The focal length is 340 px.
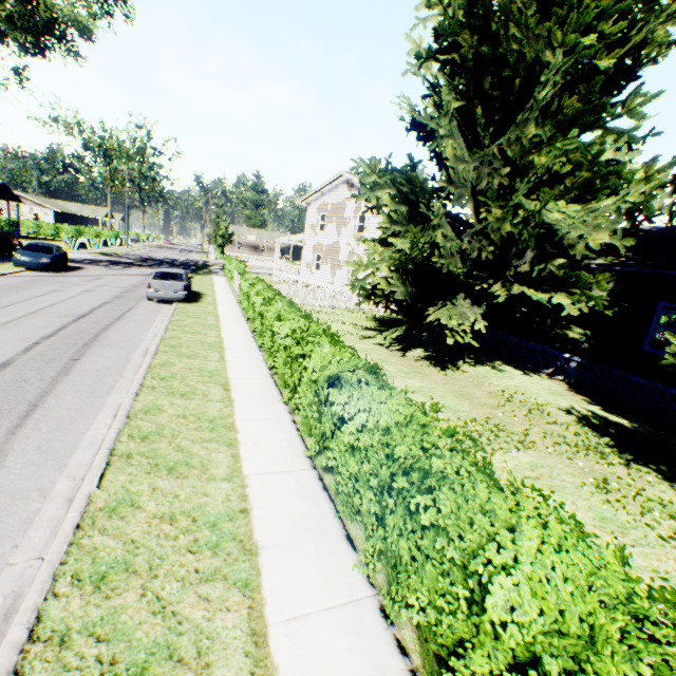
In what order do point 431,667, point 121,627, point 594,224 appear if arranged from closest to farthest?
point 431,667 → point 121,627 → point 594,224

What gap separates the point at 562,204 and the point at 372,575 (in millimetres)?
9701

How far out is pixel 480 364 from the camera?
14.0m

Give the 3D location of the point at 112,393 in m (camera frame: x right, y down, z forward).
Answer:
(-4.91, 1.21, 7.36)

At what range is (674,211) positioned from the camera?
10.0 meters

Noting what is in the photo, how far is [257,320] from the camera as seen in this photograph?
41.0 ft

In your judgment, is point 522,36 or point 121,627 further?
point 522,36

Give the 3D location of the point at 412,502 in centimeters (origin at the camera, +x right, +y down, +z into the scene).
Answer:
(62, 137, 282)

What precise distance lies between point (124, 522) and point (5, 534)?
3.96ft

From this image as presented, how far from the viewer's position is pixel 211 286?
24734 millimetres

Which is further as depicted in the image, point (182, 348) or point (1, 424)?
point (182, 348)

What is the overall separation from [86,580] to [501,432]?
7994mm

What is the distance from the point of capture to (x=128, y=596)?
10.7 ft

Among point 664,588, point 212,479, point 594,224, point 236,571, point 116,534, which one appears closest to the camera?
point 664,588

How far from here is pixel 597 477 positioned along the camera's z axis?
265 inches

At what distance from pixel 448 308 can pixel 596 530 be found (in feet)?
25.0

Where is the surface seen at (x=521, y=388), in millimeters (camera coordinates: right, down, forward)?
(6366, 1743, 11742)

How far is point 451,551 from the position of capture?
2627mm

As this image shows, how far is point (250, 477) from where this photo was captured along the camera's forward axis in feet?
16.9

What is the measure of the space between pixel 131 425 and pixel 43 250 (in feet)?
75.7

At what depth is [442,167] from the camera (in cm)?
1450

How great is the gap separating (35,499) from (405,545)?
469 centimetres

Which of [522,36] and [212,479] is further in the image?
[522,36]
